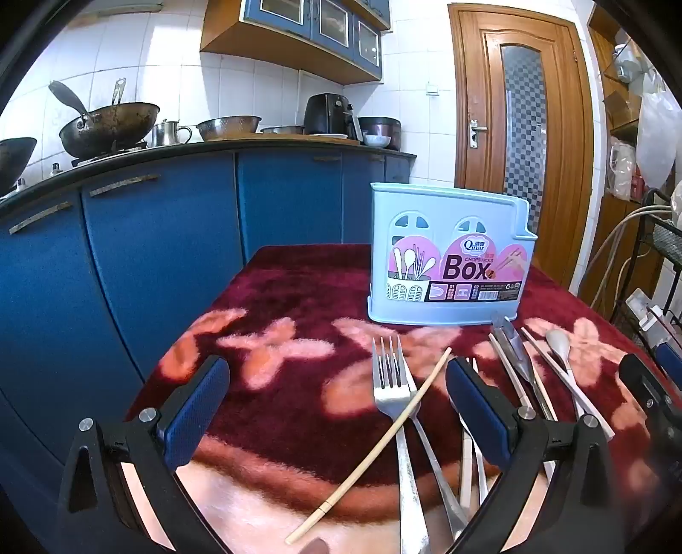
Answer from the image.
<question>How far off is the metal fork at x=394, y=409 from whoever took this picture, in centimetres?</question>
<answer>16.2 cm.</answer>
<question>Point x=390, y=242 vs the wooden chopstick at x=379, y=450: is the first one farther from the camera?</question>
<answer>Yes.</answer>
<question>From this vantage point, how far off is point x=437, y=259, in centimetres?</question>
<answer>23.9 cm.</answer>
<question>Could you figure out which of point x=352, y=200 and point x=521, y=329 is farther away?</question>
<answer>Point x=352, y=200.</answer>
<question>From where the camera stands, is point x=120, y=255 or point x=420, y=301 closer?</question>
<answer>Point x=420, y=301.</answer>
